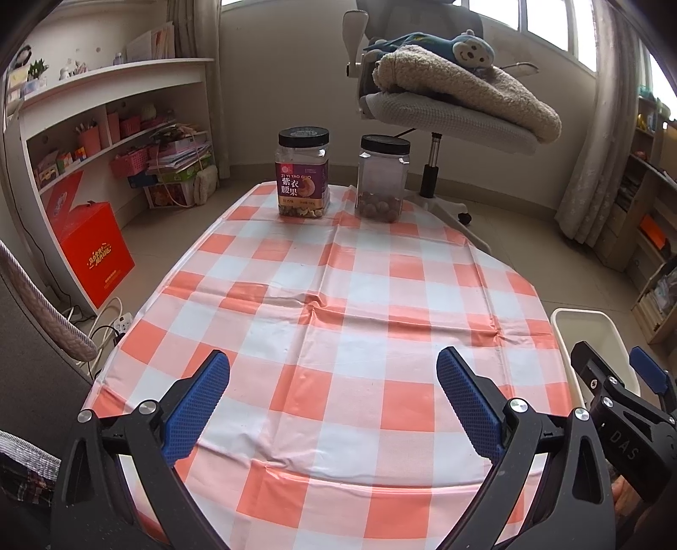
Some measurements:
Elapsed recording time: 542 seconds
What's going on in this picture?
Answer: A black gripper with blue pads is open over a checkered cloth with two dark-lidded jars at the far end, in a room with shelves and an office chair.
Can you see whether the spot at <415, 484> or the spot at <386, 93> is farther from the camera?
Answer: I'd go with the spot at <386, 93>.
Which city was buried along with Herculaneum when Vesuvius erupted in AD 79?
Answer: Pompeii
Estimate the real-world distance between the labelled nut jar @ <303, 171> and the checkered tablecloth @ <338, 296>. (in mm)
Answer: Roughly 240 millimeters.
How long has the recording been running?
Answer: It has been running for 542 seconds.
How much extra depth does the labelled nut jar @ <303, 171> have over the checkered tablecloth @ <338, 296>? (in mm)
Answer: Looks like 86 millimeters.
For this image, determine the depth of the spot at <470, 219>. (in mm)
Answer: Its depth is about 1037 millimeters.
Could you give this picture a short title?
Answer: Gripper Before Two Jars
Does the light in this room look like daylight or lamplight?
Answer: Daylight from the windows
